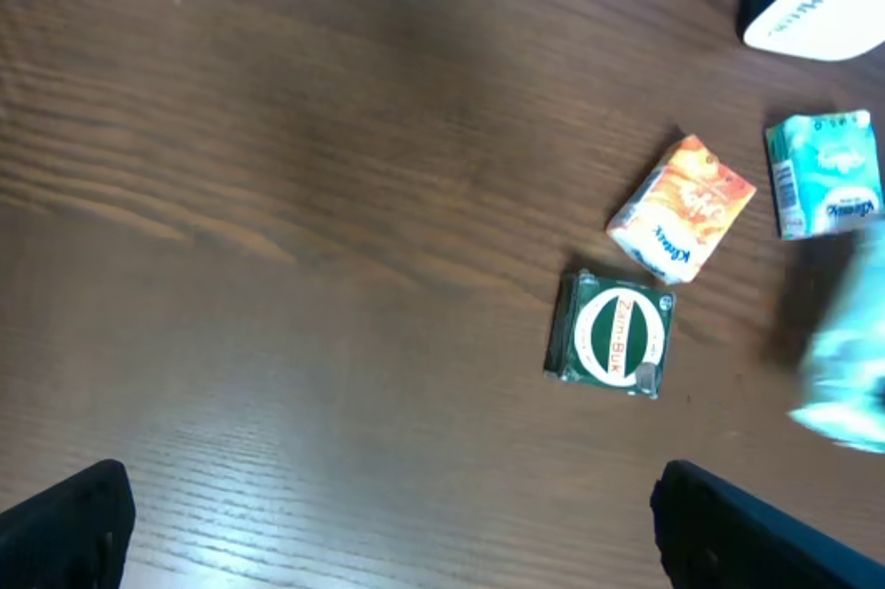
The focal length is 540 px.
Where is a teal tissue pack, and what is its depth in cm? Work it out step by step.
Position in the image: (822, 176)
Opposite edges: (816, 114), (833, 233)
Size in the image = sqrt((833 - 816)^2 + (233 - 114)^2) = 120 px
Real size: about 7.4 cm
Depth = focal length * real size / size in the image = 540 * 7.4 / 120 = 33.3 cm
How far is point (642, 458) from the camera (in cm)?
33.6
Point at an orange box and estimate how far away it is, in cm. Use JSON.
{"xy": [683, 207], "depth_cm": 31.6}
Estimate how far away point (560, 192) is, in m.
0.337
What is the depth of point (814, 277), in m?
0.358
